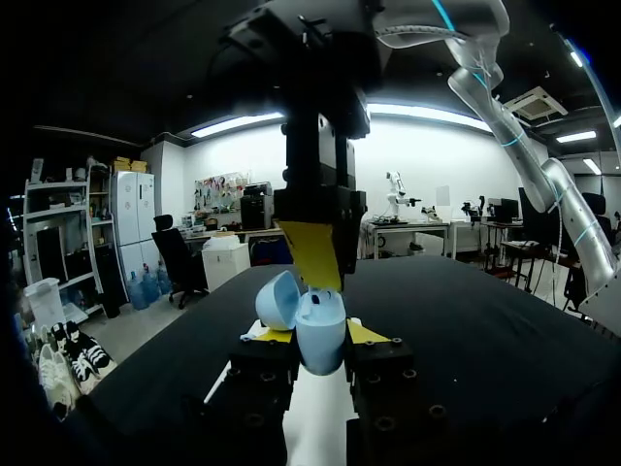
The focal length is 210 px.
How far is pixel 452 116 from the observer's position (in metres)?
2.339

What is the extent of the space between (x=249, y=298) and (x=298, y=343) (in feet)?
1.127

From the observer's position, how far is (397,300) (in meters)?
0.355

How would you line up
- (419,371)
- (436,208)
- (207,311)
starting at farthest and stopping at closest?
(436,208), (207,311), (419,371)

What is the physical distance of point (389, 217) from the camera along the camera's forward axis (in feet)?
8.098

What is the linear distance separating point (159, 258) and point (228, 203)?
153.5 cm

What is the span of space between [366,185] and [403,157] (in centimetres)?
79.9

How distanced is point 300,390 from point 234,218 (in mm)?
3293

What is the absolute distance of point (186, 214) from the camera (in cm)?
312.1

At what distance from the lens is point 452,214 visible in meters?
2.914

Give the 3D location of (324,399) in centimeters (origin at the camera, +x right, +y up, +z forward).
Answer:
(0.0, -13.6, 14.2)

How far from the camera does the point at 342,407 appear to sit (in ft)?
0.433

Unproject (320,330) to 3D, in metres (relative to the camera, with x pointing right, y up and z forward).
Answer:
(-0.002, -0.040, 0.090)

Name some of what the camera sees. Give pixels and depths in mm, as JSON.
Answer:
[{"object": "blue case", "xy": [320, 335], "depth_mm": 91}]

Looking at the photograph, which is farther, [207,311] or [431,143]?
[431,143]

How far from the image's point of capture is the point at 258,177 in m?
3.032

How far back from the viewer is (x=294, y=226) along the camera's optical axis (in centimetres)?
7.3
